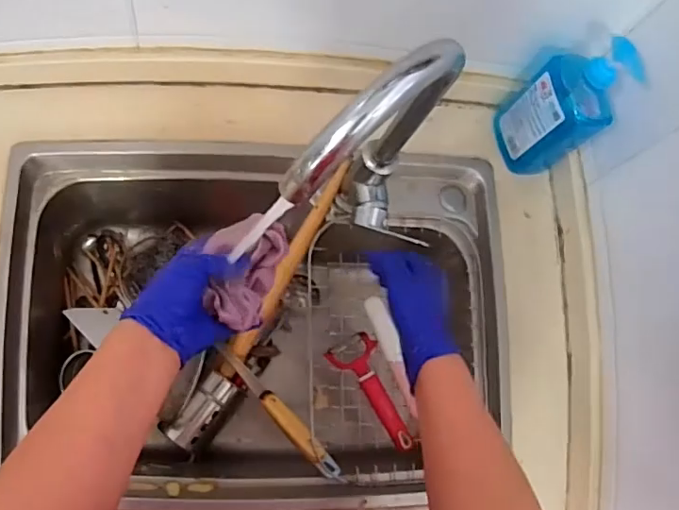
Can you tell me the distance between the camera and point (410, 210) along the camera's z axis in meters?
0.737

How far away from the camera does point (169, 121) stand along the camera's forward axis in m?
0.680

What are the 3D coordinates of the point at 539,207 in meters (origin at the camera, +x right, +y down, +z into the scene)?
(0.275, -0.065, 0.765)

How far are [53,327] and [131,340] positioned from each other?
1.157ft

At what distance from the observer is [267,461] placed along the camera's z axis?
74.7 centimetres

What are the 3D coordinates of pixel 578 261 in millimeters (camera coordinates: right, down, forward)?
(317, 6, 722)

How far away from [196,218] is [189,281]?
397 millimetres

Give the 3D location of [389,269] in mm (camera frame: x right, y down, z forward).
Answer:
(49, 13, 566)

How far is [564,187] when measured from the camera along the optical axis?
0.766 meters

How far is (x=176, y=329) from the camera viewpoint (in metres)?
0.421

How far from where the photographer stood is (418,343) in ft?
1.664

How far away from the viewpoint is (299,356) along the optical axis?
0.843 metres

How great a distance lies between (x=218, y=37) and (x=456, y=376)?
0.455 m

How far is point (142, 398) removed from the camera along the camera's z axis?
15.15 inches

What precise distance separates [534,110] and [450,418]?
1.321 ft

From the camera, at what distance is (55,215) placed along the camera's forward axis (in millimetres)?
687
